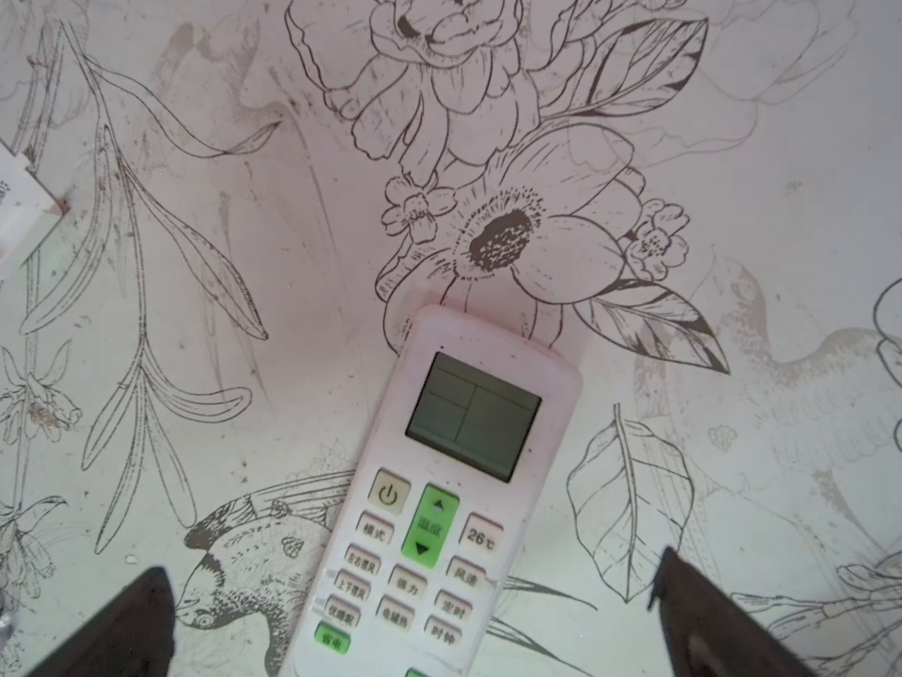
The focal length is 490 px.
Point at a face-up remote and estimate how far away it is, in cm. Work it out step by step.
Pixel: (431, 509)
Opposite edges: (345, 500), (510, 565)
Size in the image = √((510 - 345)² + (565 - 500)²) = 177 px
Real size ≈ 5.4 cm
Depth = focal length · real size / size in the image = 490 · 5.4 / 177 = 14.9 cm
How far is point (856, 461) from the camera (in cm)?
15.6
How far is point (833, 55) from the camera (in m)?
0.156
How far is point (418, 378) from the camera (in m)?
0.154
